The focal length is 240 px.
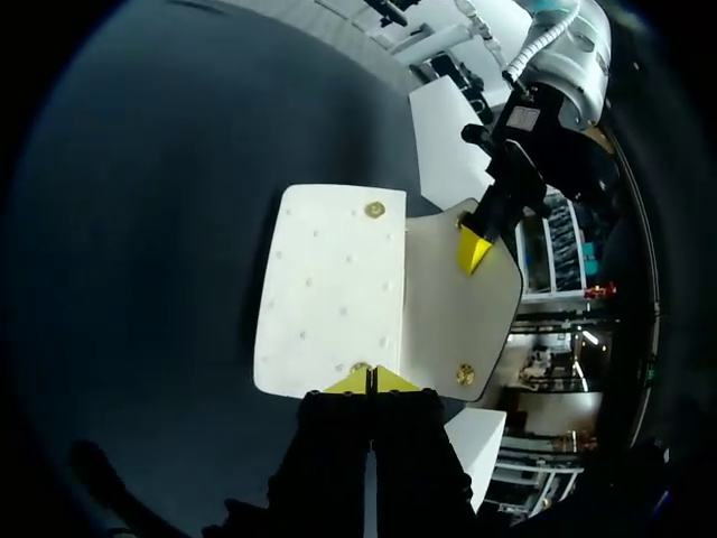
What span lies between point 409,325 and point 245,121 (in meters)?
0.314

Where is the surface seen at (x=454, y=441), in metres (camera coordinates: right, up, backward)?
(0.196, -0.383, -0.436)

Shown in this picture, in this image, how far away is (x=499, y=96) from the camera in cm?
203.2

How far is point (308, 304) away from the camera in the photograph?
7.63 inches

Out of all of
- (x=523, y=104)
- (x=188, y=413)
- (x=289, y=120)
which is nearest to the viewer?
(x=523, y=104)

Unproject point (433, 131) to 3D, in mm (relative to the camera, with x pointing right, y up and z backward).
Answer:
(152, 358, -487)

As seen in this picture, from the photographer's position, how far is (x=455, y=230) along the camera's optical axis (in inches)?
8.80

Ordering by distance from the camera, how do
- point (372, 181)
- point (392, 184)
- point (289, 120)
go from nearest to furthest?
point (289, 120) < point (372, 181) < point (392, 184)

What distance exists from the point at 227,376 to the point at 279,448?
0.116m

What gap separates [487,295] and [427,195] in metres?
0.389

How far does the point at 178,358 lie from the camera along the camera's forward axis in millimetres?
159

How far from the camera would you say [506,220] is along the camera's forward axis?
18.2cm

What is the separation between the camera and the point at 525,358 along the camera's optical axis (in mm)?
3195

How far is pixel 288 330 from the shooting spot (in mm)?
187

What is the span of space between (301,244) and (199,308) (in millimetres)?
120

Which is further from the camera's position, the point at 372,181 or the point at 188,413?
the point at 372,181

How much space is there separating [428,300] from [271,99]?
0.340 m

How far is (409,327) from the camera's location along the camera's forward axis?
237 mm

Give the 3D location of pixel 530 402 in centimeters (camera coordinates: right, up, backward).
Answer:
(267.6, -209.5, -289.7)

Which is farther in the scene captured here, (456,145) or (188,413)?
(456,145)

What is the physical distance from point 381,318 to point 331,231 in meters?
0.091

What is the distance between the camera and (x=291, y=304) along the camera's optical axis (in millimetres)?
194

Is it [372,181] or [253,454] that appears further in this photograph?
[372,181]
